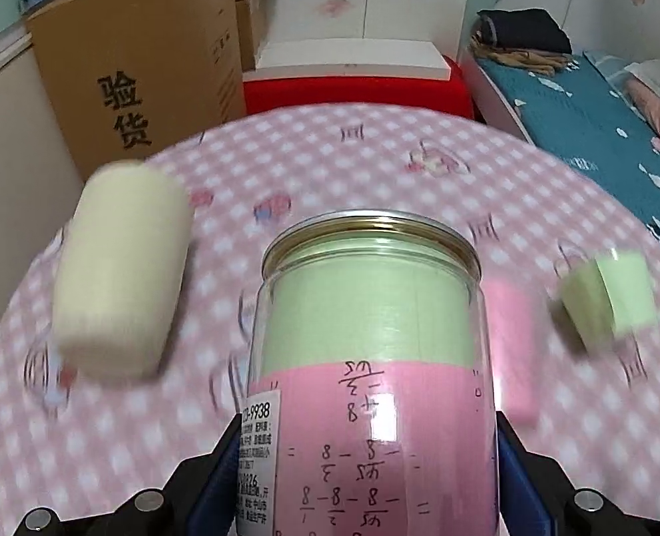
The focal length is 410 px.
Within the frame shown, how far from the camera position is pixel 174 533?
0.063 meters

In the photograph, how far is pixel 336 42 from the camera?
1.351 metres

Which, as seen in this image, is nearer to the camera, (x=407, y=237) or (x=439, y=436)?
(x=439, y=436)

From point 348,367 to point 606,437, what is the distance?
19.3 centimetres

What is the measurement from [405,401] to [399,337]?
14 mm

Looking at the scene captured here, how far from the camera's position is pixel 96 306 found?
167mm

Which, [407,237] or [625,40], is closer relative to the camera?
[407,237]

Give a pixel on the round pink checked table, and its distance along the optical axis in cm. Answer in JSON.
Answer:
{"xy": [368, 166], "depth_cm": 32.7}

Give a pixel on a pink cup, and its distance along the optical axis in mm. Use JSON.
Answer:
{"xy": [511, 346], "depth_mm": 158}

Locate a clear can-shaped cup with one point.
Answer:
(368,486)

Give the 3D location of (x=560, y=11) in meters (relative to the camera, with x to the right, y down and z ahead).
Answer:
(0.870, -1.065, 1.207)

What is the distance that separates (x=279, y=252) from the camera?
107 mm

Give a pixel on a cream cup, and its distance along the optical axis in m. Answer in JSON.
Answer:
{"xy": [122, 286], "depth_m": 0.178}

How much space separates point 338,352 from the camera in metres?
0.083

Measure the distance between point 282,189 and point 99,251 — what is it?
0.520 ft

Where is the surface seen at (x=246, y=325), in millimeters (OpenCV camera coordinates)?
(-49, 32, 233)

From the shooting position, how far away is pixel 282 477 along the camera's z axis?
0.074m

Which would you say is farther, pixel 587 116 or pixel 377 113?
pixel 587 116

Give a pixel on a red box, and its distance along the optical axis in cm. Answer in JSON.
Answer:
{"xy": [355, 86], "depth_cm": 119.0}

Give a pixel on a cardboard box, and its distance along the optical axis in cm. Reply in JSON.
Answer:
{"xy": [142, 66], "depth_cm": 78.0}

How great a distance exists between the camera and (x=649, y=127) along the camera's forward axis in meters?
1.024

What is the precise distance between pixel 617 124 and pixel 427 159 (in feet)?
3.602

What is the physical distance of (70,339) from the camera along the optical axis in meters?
0.164
